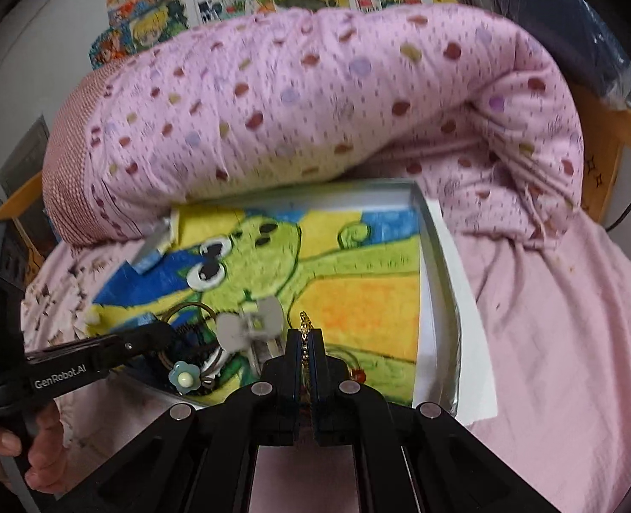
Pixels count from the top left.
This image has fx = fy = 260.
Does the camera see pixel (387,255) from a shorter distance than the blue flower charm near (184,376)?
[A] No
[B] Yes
A
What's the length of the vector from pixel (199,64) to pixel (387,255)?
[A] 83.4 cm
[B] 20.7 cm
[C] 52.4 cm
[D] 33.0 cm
D
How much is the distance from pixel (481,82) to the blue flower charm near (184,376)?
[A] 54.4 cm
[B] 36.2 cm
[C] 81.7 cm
B
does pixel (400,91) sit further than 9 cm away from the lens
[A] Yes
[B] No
A
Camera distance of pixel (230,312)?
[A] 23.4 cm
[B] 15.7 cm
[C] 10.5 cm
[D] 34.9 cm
A
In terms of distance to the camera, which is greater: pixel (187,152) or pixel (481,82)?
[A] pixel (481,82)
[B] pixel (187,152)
B
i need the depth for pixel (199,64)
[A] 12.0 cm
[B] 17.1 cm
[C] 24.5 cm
C
